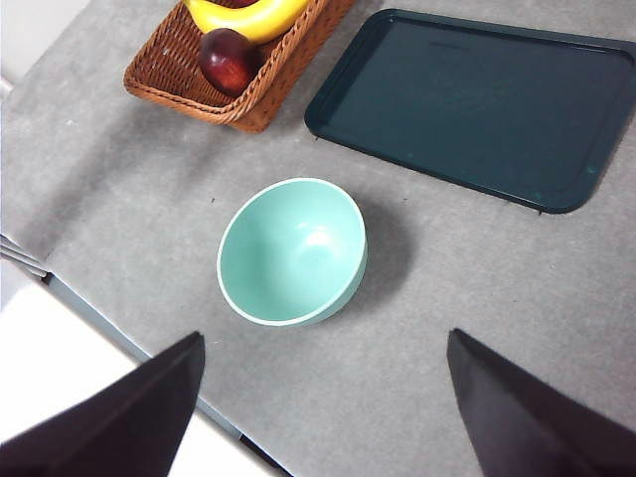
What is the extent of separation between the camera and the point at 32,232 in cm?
53.5

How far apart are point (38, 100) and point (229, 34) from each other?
38.9 centimetres

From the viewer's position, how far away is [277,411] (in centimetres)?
34.0

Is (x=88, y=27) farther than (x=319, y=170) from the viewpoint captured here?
Yes

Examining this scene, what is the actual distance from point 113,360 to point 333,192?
0.259m

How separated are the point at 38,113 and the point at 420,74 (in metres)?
0.549

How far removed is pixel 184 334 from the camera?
1.311 feet

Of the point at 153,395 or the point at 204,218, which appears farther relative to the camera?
the point at 204,218

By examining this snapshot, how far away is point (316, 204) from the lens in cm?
36.2

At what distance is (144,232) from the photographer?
18.52 inches

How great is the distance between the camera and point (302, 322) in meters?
0.284

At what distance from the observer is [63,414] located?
0.267 feet

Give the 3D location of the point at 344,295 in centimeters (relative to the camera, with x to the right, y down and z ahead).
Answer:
(1.2, 3.9, 29.7)

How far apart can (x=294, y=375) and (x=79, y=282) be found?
0.271 metres

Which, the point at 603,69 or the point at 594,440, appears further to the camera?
the point at 603,69

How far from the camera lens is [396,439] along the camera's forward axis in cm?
30.3

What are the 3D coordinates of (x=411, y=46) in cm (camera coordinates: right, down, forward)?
(8.5, -18.9, 44.4)
